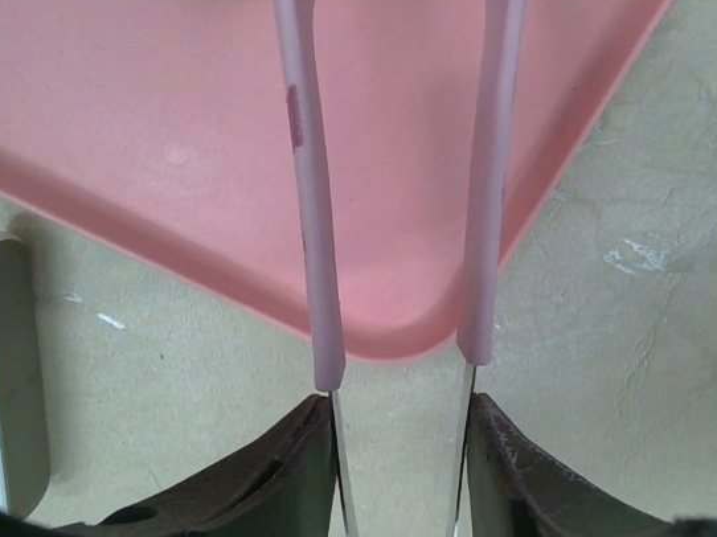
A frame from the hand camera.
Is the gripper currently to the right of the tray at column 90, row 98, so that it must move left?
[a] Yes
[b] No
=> [a]
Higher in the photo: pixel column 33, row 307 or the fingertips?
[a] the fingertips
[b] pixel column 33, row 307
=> [b]
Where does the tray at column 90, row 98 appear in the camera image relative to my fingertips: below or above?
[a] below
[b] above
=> [b]
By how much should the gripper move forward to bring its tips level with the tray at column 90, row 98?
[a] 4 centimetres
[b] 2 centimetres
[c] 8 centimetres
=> [c]
